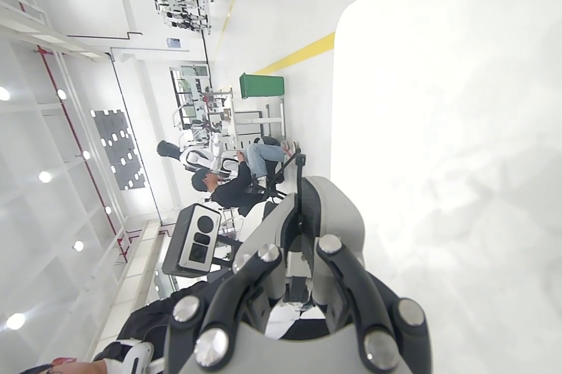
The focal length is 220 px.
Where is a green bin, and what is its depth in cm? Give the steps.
Location: (251, 84)
Edge pixels: (240, 86), (283, 83)
Size in the image = √((283 − 240)² + (86 − 83)²) = 43 px
Real size ≈ 49.4 cm
Depth = focal length × real size / size in the image = 220 × 49.4 / 43 = 252.7 cm
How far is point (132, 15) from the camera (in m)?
4.922
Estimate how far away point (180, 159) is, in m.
2.601
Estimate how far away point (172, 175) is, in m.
6.221
